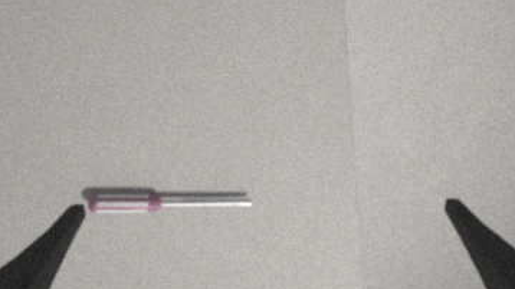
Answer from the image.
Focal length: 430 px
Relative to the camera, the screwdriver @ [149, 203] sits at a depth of 31.3 centimeters.
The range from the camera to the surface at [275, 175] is 35.3 centimeters.
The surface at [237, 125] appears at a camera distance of 31.5 centimeters.
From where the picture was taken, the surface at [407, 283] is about 180.7 centimeters away.
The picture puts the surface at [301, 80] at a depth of 31.2 centimeters.
